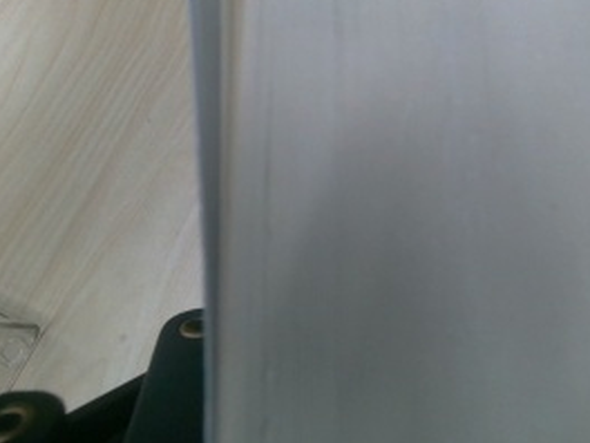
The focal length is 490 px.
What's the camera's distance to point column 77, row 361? approximately 26.7 cm
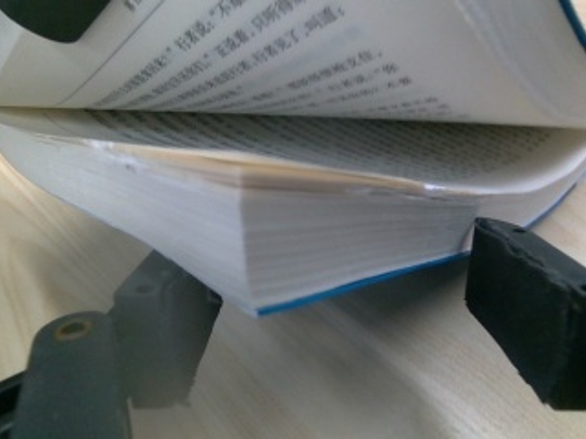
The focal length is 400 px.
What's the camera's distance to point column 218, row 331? approximately 14.9 cm
